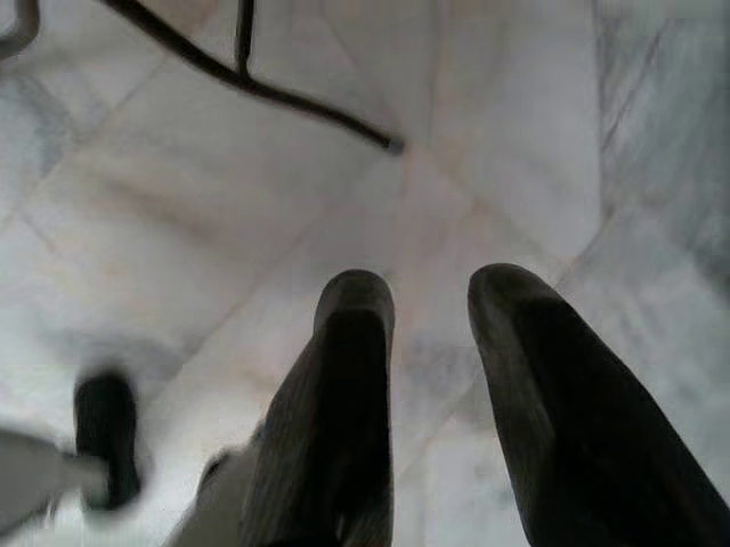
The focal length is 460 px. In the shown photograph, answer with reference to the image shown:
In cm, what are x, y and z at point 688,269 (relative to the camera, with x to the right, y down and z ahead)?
(47.8, 0.2, 67.5)

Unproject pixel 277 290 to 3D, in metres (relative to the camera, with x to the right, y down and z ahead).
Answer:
(-0.121, 0.030, 0.637)

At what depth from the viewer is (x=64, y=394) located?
0.61 m

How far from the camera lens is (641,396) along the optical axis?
61 millimetres

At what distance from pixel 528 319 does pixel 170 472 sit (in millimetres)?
664

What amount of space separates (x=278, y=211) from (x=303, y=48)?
9.50 inches

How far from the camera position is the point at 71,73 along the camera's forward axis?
0.64 m

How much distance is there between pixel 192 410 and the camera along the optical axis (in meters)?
0.62

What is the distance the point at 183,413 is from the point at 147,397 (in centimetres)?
5.2

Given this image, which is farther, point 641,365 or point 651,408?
point 641,365

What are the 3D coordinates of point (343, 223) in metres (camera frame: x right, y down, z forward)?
(-0.030, -0.063, 0.649)

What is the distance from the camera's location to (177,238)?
0.63 m

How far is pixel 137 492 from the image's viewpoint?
0.61 m

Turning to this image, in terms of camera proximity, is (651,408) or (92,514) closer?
(651,408)

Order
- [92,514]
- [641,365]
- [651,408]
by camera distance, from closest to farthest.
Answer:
1. [651,408]
2. [92,514]
3. [641,365]

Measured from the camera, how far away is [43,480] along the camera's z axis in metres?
0.43

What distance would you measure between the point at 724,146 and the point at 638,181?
15.1cm

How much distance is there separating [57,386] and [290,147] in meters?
0.45

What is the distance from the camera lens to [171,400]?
618mm

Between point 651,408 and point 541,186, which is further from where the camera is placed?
point 541,186

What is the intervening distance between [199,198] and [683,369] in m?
0.74

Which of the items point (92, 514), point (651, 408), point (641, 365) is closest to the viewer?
point (651, 408)

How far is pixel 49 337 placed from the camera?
616 millimetres
